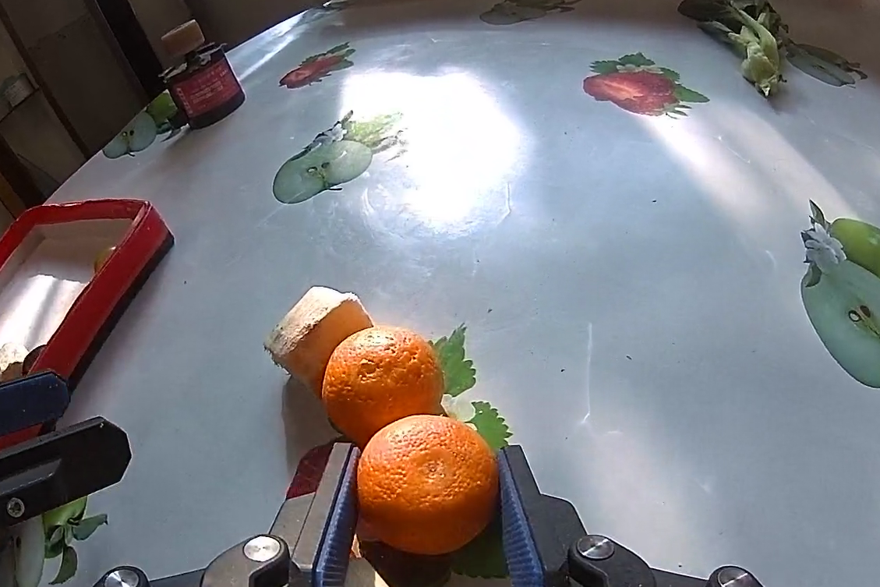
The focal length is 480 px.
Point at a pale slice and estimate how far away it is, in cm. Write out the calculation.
Pixel: (326, 316)
Edges: (288, 372), (348, 293)
Span in pixels = √((348 − 288)² + (372 − 293)²) = 99 px
Physical span ≈ 3.0 cm
Depth = focal length × physical span / span in pixels = 480 × 3.0 / 99 = 14.5 cm
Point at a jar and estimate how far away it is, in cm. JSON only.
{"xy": [206, 90], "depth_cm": 33.0}
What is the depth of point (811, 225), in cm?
14.9
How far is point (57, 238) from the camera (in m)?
0.289
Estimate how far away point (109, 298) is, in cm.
20.6
